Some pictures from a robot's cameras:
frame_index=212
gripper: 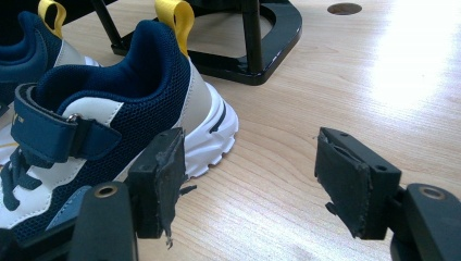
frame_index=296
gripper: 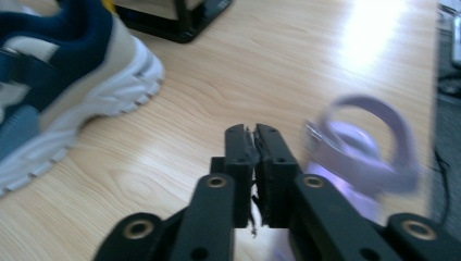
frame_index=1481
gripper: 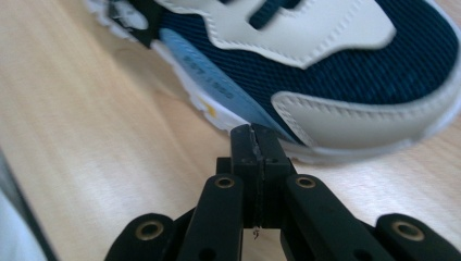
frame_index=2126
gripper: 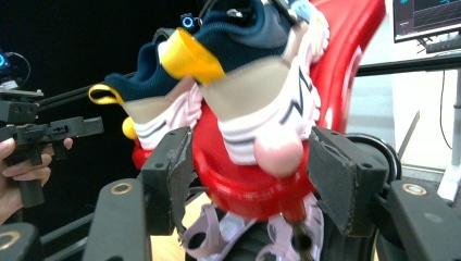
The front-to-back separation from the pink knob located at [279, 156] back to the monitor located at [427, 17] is 1.042 m.
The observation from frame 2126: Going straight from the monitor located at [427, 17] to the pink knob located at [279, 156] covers 1.539 m.
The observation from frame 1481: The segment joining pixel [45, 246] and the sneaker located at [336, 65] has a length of 0.180 m.
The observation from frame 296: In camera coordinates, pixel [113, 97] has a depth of 0.223 m.
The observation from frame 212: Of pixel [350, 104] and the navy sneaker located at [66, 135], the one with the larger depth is pixel [350, 104].
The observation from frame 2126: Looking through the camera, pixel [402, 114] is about 1.563 m away.
